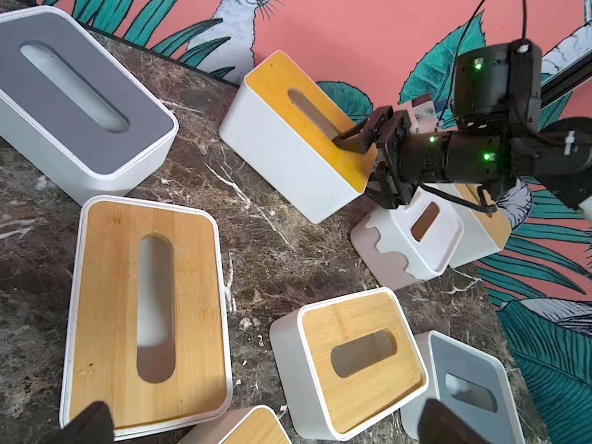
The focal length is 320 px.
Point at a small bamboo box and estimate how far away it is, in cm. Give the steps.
Location: (146, 358)
Endpoints: (69, 314), (226, 328)
Size in the image = sqrt((226 - 69)^2 + (328 - 314)^2) = 158 px
True size ≈ 12.2 cm
Distance = focal length * true size / size in the image = 320 * 12.2 / 158 = 24.7 cm
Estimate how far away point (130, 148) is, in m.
0.308
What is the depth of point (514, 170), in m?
0.302
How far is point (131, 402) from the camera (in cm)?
22.4
